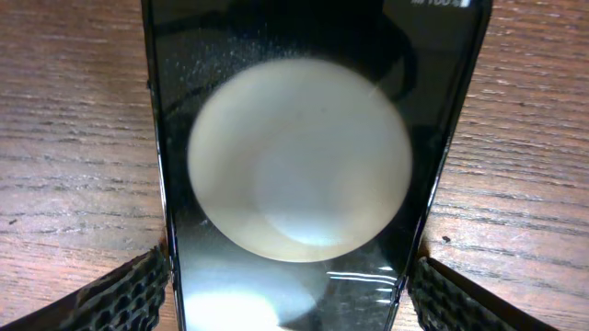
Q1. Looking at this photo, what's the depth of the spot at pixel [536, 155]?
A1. Looks like 7.9 centimeters.

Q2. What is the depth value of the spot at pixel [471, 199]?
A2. Estimated at 8.5 centimeters.

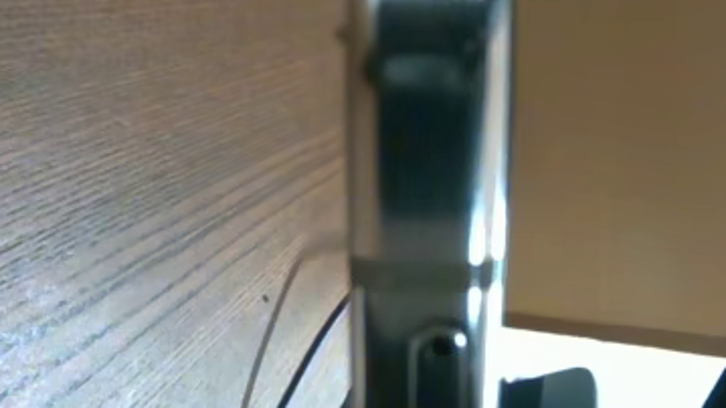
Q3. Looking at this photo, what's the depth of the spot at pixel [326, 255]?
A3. Looks like 36.9 centimeters.

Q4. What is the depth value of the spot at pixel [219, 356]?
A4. Estimated at 26.8 centimeters.

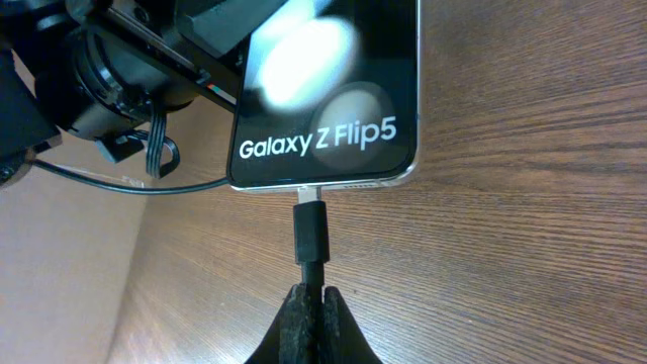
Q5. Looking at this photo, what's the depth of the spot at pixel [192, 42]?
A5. Looks like 12.8 centimeters.

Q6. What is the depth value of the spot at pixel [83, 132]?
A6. Estimated at 20.0 centimeters.

